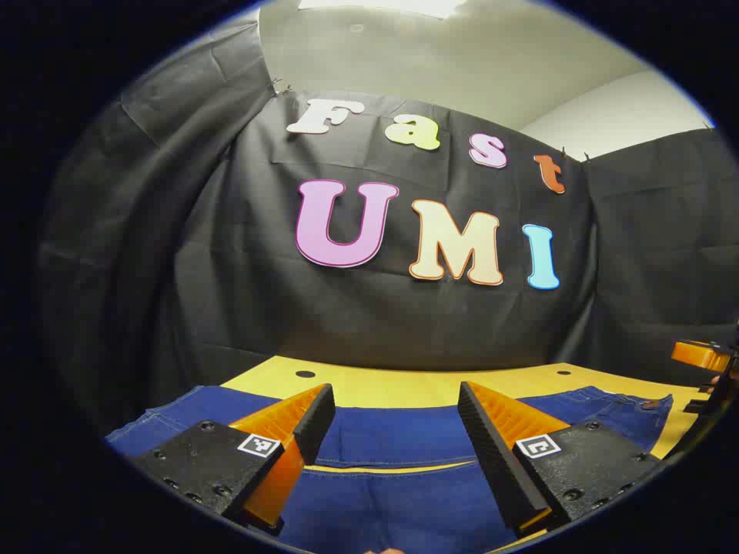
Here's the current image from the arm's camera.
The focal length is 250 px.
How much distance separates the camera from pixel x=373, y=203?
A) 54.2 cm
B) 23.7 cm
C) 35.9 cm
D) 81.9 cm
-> D
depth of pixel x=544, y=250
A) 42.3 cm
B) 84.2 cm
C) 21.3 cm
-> B
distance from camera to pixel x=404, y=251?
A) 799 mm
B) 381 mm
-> A
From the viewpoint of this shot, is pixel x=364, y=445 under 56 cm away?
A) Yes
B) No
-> A
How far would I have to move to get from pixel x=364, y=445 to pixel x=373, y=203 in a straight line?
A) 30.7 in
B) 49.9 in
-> A
